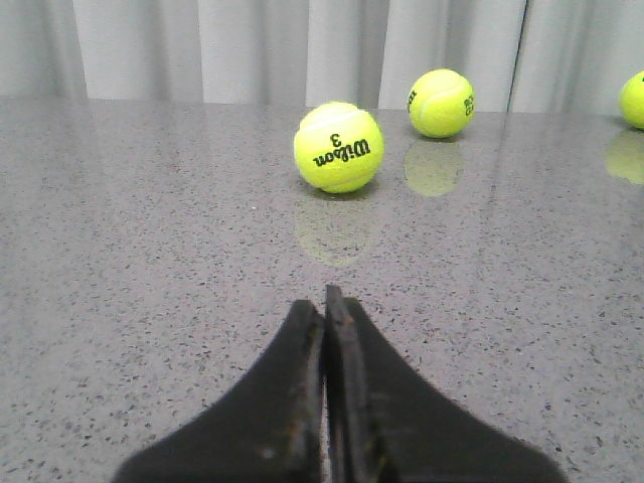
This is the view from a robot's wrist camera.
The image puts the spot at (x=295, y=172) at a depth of 42.9cm.
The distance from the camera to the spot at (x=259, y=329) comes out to 23.6cm.
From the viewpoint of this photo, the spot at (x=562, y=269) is 28.6cm away.
